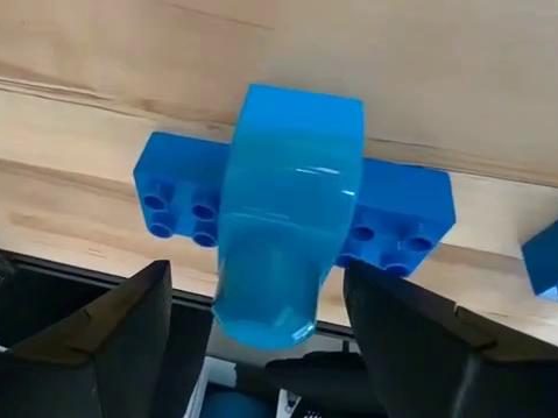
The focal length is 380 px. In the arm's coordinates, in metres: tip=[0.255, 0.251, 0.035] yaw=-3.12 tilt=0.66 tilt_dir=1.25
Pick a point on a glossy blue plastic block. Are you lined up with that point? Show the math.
Glossy blue plastic block: pixel (557, 250)
Going straight down, the gripper lands at: (263, 274)
Offset right in the image ≈ 0.087 m
Offset up in the image ≈ -0.003 m
Image right, in the arm's axes = (cos(yaw), sin(yaw)) = (cos(-3.12), sin(-3.12)) = (-1.000, -0.022)
Image up, in the arm's axes = (-sin(yaw), cos(yaw)) = (0.022, -1.000)
Move = offset right · image right + offset up · image up = 0.087 · (-1.000, -0.022) + (-0.003) · (0.022, -1.000) = (-0.087, 0.001) m
Goal = tip + move = (0.255, 0.251) + (-0.087, 0.001) = (0.168, 0.252) m
Length of the move = √((-0.087)² + 0.001²) = 0.087 m
Lined up (within 0.02 m)? 0.087 ≥ 0.02, so no
